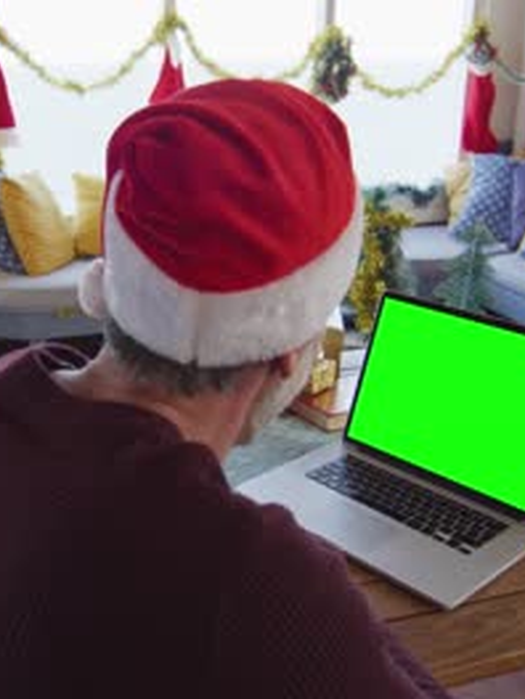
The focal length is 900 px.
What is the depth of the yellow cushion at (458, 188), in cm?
481.2
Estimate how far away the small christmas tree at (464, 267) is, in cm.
283.8
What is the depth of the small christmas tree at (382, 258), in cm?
234.6
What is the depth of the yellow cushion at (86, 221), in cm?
405.7
